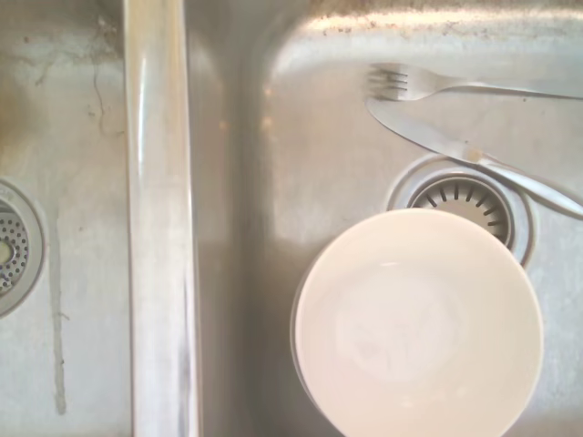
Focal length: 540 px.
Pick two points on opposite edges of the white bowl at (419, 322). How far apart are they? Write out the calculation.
Actual size ≈ 15.4 cm
Edge pixels: (291, 322), (542, 322)
Size in pixels = 542 - 291 = 251 px
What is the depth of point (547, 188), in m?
0.448
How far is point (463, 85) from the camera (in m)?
0.452
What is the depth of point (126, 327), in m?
0.435
